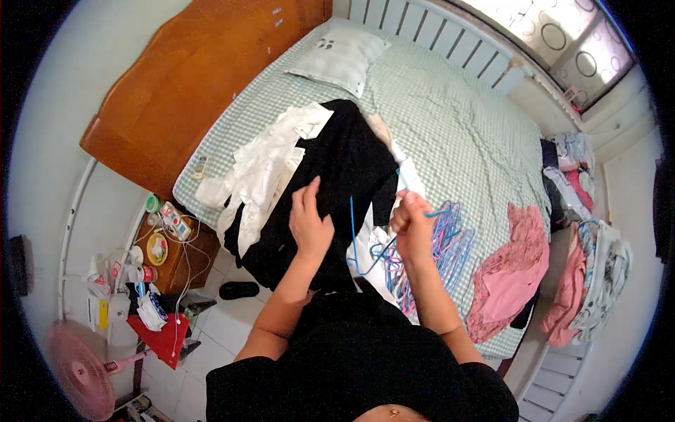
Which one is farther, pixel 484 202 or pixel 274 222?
pixel 484 202

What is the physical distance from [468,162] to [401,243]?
2.991ft

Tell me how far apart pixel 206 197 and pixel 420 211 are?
875mm

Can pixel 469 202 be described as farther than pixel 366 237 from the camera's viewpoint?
Yes

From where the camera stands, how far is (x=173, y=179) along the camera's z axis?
2.777ft

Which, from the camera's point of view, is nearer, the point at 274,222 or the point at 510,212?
the point at 274,222

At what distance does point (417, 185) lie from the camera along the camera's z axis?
92.0 centimetres

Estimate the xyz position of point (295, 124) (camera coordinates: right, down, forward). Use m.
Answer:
(-0.178, -0.349, 0.845)

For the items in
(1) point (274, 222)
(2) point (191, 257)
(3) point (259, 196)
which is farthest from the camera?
(2) point (191, 257)

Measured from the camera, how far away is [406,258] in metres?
0.356

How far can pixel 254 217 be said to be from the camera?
801 millimetres

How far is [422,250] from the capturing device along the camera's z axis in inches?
13.33

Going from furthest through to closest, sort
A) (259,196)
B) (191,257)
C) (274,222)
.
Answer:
(191,257) → (259,196) → (274,222)

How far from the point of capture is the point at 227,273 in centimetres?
127.1

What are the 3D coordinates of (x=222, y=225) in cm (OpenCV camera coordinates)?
(-48.7, 7.3, 81.5)

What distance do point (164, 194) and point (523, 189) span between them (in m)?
2.012

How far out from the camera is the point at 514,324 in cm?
78.3

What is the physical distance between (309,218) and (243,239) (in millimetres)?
539

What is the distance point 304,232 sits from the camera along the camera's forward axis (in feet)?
1.281

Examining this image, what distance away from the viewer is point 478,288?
83.6 centimetres

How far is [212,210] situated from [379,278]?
769 millimetres

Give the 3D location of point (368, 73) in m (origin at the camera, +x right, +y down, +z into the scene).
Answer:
(0.173, -0.787, 1.086)

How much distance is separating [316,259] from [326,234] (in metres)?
0.051
